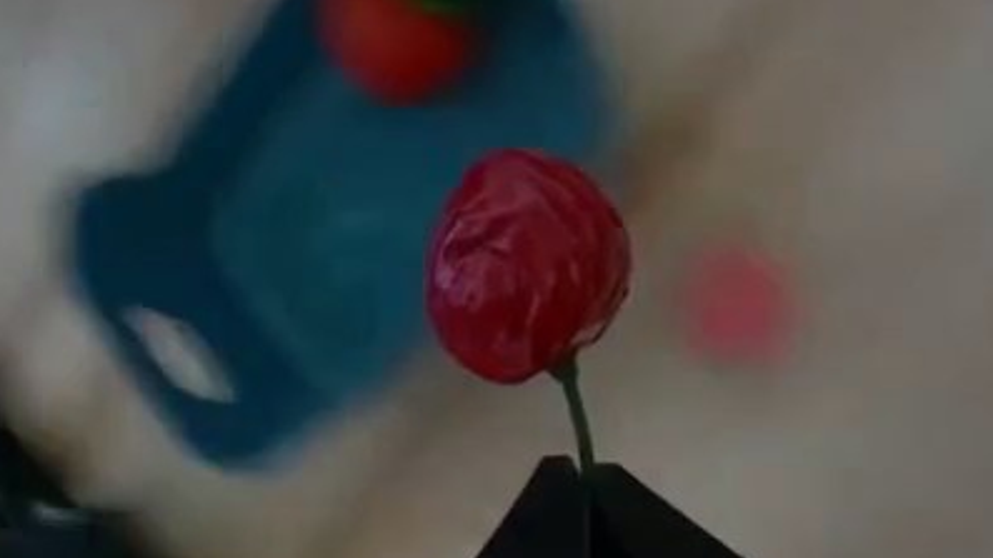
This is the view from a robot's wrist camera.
width of the red fruit at pixel (x=529, y=266) in scene	0.9 inches.
the red fruit at pixel (x=529, y=266) depth	3.5 inches.
